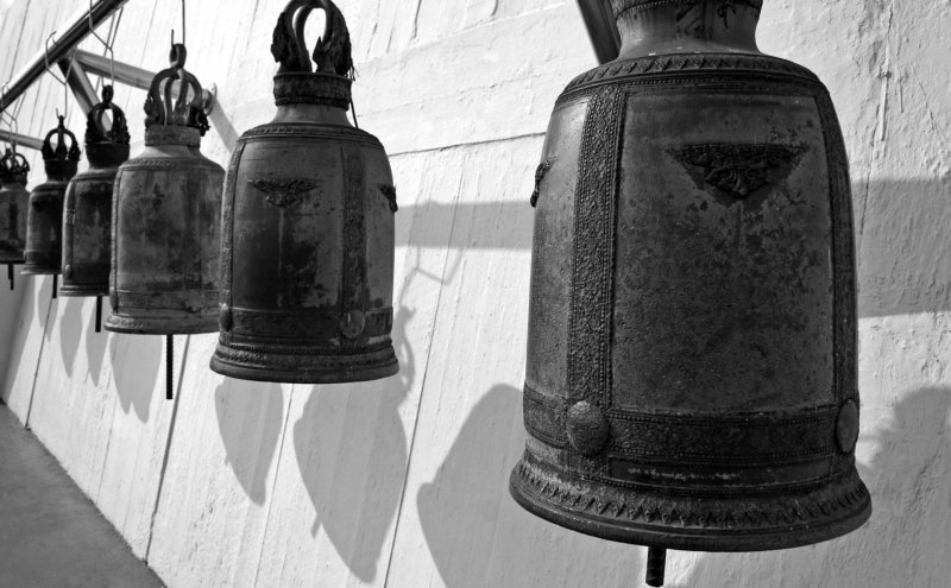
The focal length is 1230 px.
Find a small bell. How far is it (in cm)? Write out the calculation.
Pixel: (168, 217)
Edge pixels: (161, 334), (180, 44)
Apparent size = √((180 − 161)² + (334 − 44)²) = 291 px
Actual size ≈ 62.6 cm
Distance = focal length × actual size / apparent size = 1230 × 62.6 / 291 = 264.6 cm
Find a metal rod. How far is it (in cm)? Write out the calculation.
Pixel: (131, 75)
Edge pixels: (73, 55), (214, 101)
Apparent size = √((214 − 73)² + (101 − 55)²) = 148 px
Actual size ≈ 47.0 cm
Distance = focal length × actual size / apparent size = 1230 × 47.0 / 148 = 390.6 cm
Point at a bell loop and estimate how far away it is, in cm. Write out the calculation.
Pixel: (180, 105)
Edge pixels: (172, 44), (178, 125)
Apparent size = √((178 − 172)² + (125 − 44)²) = 81 px
Actual size ≈ 18.1 cm
Distance = focal length × actual size / apparent size = 1230 × 18.1 / 81 = 274.9 cm
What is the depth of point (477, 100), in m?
2.890
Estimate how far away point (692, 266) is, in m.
1.707
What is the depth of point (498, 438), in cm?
270.1
